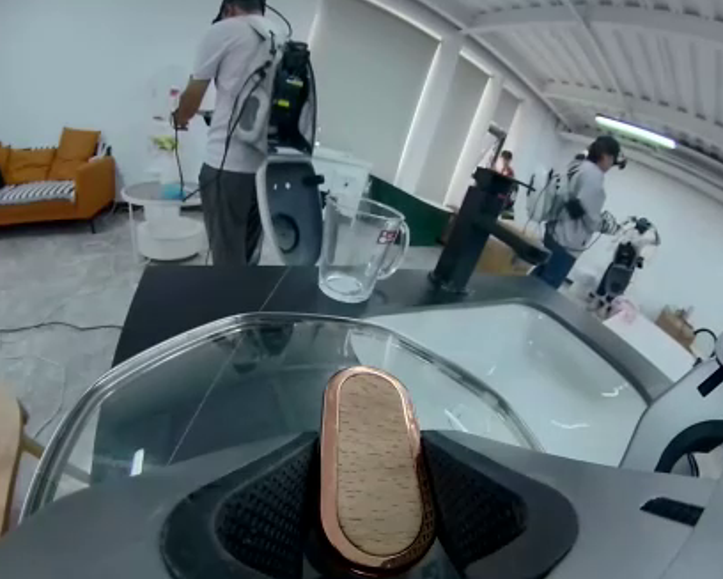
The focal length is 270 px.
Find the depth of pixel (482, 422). 0.18 m.
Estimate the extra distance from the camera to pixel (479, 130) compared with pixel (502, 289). 2.98 m.
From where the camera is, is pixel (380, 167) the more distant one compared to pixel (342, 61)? Yes.
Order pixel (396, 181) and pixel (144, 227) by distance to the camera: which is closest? Pixel (144, 227).
